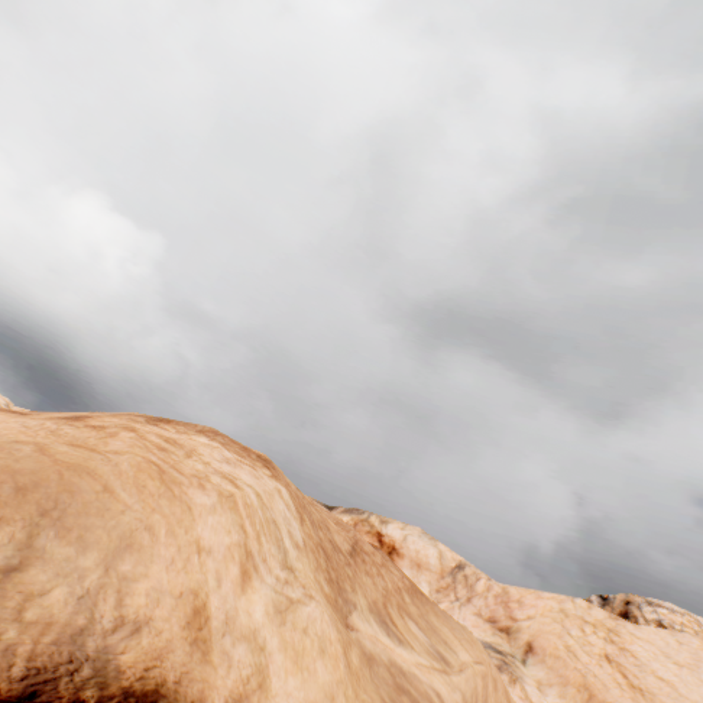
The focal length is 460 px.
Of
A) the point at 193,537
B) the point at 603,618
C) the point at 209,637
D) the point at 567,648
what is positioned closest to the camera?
the point at 209,637

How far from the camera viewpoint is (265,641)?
11.9 ft

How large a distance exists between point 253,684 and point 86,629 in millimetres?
1382

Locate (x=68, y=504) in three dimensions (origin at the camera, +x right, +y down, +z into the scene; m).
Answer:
(-2.01, 1.11, 3.15)

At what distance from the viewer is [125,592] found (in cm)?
306

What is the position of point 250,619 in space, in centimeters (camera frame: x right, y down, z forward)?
(-84, 226, 365)

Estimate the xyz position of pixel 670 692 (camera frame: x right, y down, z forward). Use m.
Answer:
(13.69, 14.81, 19.08)

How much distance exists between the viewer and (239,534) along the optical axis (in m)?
4.08

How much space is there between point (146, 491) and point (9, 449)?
102 cm

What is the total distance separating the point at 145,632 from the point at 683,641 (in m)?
29.2

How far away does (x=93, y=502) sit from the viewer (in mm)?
3291

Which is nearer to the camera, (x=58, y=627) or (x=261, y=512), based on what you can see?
(x=58, y=627)

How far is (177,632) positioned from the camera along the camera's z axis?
3.19 meters

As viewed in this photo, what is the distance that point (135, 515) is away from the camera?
11.3ft

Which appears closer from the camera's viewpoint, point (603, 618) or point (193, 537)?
point (193, 537)

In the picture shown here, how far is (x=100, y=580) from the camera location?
2978 mm

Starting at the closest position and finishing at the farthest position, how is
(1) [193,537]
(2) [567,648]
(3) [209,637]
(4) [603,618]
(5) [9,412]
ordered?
1. (3) [209,637]
2. (1) [193,537]
3. (5) [9,412]
4. (2) [567,648]
5. (4) [603,618]

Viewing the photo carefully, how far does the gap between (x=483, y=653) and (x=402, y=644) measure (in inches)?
101

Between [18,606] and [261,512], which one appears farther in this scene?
[261,512]

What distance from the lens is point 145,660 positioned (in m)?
2.98

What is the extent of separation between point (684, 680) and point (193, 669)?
25.8 meters

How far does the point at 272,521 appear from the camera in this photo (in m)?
4.62

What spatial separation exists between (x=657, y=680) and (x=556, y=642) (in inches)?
165
